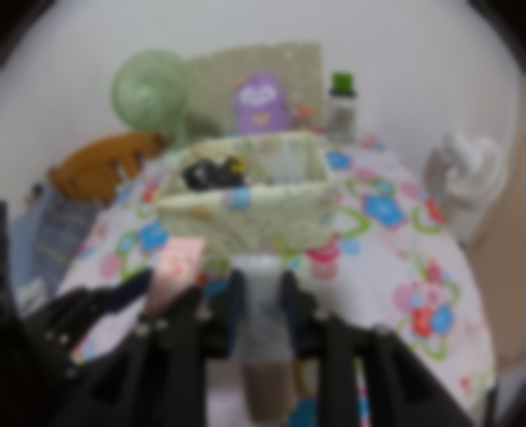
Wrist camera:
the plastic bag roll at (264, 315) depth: 4.0 inches
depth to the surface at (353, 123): 16.5 inches
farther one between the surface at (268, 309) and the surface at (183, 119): The surface at (183, 119)
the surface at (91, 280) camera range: 9.7 inches
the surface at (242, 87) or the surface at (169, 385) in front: The surface at (169, 385)
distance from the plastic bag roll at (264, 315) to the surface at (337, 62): 25.2 inches
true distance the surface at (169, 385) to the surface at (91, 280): 13.3 inches
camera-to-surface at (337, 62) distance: 16.2 inches
